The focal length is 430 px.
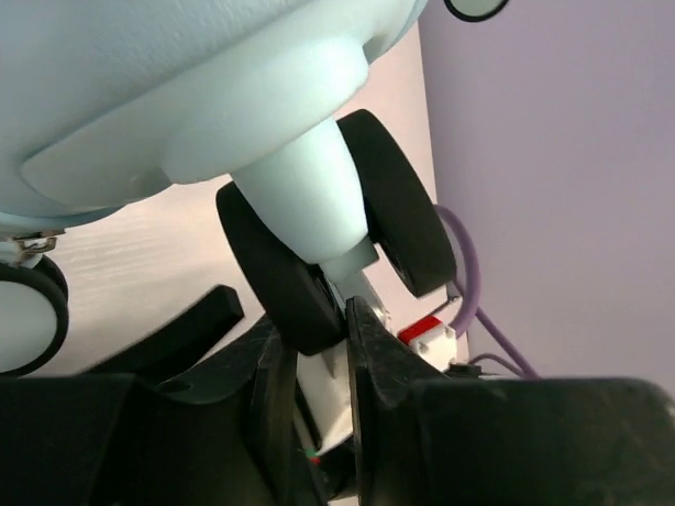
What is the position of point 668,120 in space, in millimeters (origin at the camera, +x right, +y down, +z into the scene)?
(471, -188, 601)

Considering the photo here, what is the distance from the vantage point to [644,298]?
0.647m

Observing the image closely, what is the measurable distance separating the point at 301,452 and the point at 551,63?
72.0cm

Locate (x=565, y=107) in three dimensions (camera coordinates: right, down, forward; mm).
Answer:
(360, -230, 671)

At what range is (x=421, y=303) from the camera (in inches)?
27.67

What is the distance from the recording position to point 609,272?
0.669 meters

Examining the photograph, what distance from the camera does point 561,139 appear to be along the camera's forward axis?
680 mm

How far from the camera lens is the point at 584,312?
2.295 feet

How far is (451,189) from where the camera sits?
2.576 ft

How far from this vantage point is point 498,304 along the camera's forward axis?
776 mm

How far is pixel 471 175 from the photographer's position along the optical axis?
76.3cm

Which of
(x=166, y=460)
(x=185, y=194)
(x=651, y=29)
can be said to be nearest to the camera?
(x=166, y=460)

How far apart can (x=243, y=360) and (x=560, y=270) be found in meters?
0.730

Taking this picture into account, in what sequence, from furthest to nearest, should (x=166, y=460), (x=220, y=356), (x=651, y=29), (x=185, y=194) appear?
(x=651, y=29), (x=185, y=194), (x=220, y=356), (x=166, y=460)

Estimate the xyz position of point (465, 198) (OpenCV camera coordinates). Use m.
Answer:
(0.232, -0.098, 0.775)

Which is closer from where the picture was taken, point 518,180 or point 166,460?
point 166,460

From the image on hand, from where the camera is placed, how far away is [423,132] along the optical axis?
75.5cm

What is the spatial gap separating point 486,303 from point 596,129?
0.337 metres

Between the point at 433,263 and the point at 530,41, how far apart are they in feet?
2.323

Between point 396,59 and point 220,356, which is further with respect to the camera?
point 396,59

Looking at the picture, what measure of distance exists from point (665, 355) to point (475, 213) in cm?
36.2

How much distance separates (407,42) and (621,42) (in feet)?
1.044
